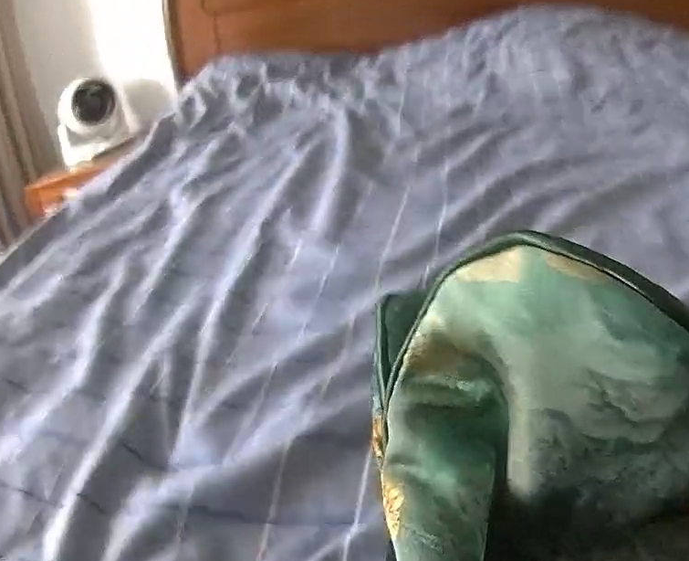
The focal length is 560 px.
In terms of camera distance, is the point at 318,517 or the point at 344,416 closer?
the point at 318,517

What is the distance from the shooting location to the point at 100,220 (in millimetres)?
831

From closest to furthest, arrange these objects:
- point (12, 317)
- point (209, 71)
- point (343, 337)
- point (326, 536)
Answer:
point (326, 536)
point (343, 337)
point (12, 317)
point (209, 71)

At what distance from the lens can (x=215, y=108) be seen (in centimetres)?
126.0

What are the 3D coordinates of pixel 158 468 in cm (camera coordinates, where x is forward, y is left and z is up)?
(34.5, 12.7, -11.7)

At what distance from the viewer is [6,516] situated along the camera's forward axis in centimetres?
32.3

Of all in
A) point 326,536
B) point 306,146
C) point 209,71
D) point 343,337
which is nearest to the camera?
point 326,536

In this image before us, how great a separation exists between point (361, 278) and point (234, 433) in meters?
0.215

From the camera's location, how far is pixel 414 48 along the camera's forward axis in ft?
4.556

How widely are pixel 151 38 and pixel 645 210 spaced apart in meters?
1.776

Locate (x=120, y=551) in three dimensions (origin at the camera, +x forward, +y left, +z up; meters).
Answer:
(0.281, 0.137, -0.147)

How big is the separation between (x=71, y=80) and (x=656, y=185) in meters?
2.072

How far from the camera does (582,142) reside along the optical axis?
89.6 centimetres

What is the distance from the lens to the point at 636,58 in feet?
3.650

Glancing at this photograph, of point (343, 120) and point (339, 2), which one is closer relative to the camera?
point (343, 120)

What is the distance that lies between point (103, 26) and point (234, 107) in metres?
1.020

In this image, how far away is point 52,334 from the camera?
532 millimetres

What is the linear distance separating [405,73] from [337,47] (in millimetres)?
343

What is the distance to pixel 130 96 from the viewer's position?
193.2 cm

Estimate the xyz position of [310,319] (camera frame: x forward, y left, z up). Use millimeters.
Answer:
(476, 29, -32)

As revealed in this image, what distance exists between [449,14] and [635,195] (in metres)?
1.031

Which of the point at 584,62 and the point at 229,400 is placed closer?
the point at 229,400

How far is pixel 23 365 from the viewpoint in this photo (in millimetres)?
485
